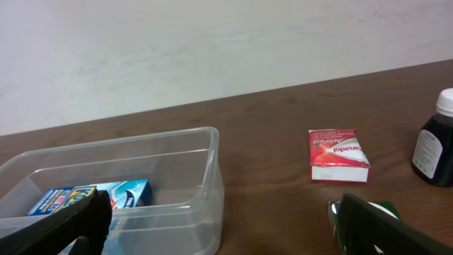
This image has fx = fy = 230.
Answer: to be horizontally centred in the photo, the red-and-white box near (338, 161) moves left.
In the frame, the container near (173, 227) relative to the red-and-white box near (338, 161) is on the left.
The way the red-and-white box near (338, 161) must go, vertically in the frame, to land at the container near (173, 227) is down.
